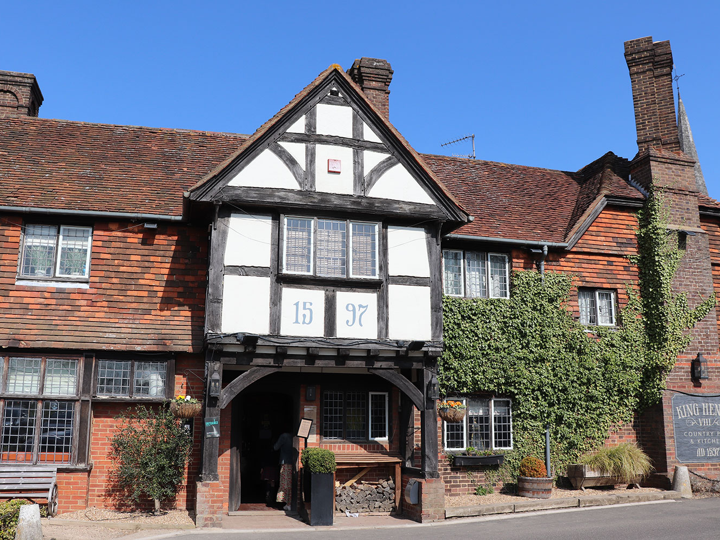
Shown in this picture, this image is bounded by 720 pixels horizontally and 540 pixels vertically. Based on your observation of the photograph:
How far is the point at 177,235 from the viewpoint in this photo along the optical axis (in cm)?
1298

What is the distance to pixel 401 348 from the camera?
39.0 feet

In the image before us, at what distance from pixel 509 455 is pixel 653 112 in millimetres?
9460

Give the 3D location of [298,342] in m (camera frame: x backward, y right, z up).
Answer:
(-11.42, -1.08, -1.29)

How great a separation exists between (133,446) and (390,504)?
5.03 metres

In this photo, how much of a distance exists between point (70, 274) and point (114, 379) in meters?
2.24

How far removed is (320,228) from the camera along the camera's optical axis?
12.1 meters

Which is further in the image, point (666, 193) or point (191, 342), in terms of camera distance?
point (666, 193)

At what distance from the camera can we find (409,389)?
478 inches

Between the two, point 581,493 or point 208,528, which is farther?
point 581,493

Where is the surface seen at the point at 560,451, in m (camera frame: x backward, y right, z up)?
(-14.30, 4.40, -3.99)

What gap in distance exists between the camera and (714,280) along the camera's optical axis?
16754 mm

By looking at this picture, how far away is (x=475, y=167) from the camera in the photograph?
18.0 metres

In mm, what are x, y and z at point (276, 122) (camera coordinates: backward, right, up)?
(-12194, -1576, 2795)

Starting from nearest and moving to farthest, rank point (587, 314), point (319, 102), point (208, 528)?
point (208, 528)
point (319, 102)
point (587, 314)

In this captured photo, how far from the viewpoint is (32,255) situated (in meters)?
12.4

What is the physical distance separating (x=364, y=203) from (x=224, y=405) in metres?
4.53

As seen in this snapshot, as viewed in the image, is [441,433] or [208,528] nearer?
[208,528]

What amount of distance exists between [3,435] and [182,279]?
4.22 m

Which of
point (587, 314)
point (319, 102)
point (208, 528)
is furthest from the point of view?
point (587, 314)

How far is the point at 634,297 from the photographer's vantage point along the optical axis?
15.5m

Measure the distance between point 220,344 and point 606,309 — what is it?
9288mm

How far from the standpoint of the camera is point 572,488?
46.3 feet
